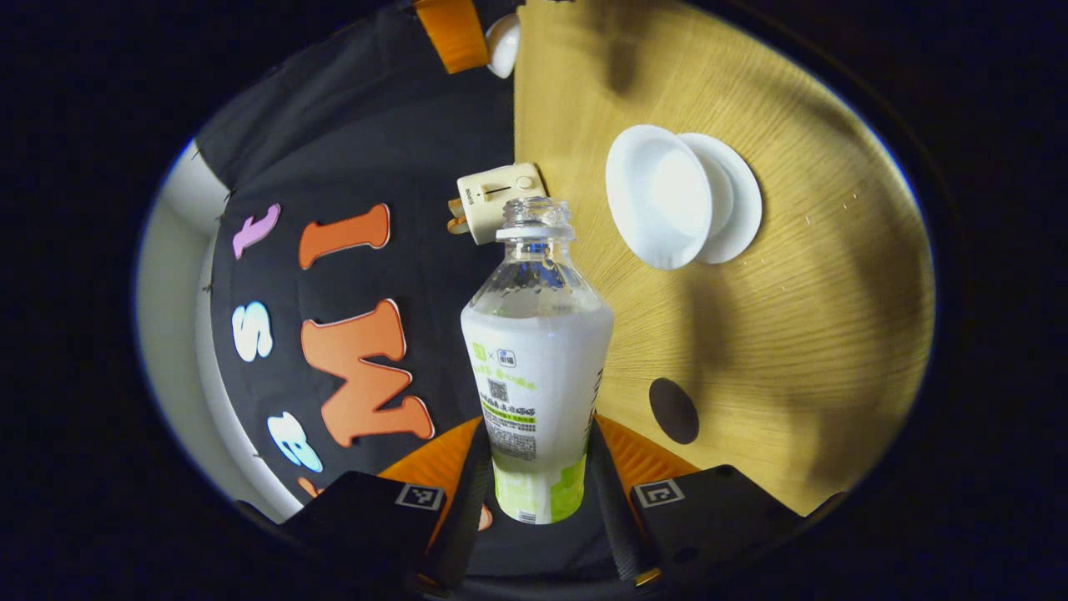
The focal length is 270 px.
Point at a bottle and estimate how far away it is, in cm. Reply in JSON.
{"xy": [536, 318], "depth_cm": 8.7}
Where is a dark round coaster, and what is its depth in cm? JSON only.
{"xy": [669, 399], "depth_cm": 24.1}
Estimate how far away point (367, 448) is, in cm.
46.0
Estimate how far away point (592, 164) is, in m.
0.27
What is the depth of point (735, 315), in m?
0.14
